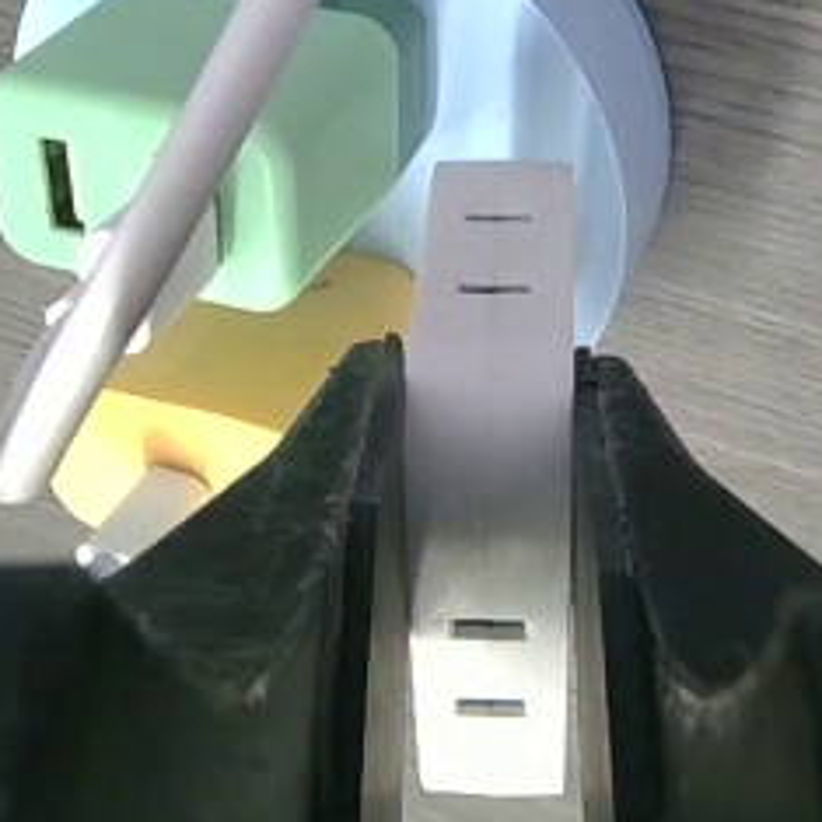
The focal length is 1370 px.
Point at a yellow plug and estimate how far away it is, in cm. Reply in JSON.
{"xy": [215, 390], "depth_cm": 18.1}
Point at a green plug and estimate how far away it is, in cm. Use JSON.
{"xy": [75, 117], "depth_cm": 15.4}
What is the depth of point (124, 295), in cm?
10.7
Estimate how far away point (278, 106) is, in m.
0.153
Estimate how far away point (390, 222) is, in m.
0.204
